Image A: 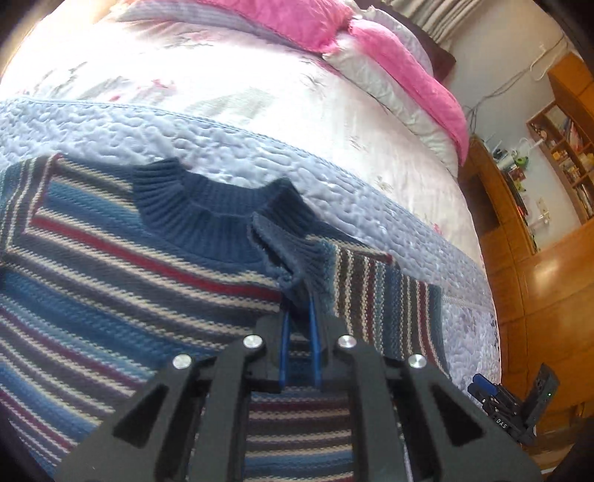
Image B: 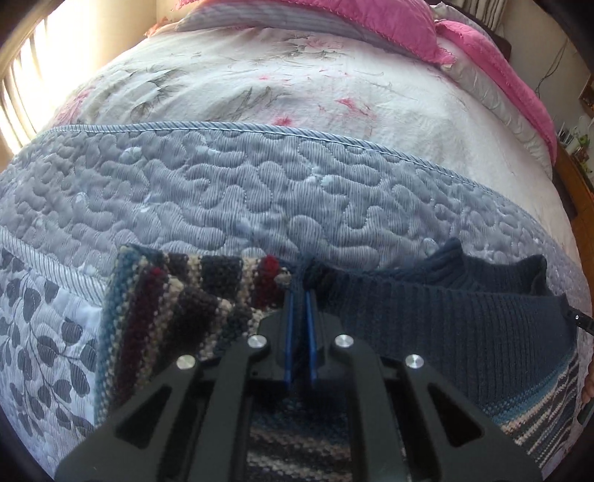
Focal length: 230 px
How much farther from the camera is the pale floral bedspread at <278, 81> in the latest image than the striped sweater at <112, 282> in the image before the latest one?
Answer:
6.7 cm
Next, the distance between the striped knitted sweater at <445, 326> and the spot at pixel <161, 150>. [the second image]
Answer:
25.2 cm
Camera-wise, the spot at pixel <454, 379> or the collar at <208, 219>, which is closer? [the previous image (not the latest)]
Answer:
the collar at <208, 219>
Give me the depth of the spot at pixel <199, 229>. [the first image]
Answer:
19.6 cm
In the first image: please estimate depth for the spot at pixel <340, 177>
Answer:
31.8 cm
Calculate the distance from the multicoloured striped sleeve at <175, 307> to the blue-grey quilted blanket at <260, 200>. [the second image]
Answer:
9.1 cm
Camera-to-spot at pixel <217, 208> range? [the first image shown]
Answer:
21.6 cm
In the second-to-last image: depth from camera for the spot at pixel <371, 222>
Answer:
31.0 cm
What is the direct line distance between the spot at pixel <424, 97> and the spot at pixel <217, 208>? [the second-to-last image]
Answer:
76.6 cm
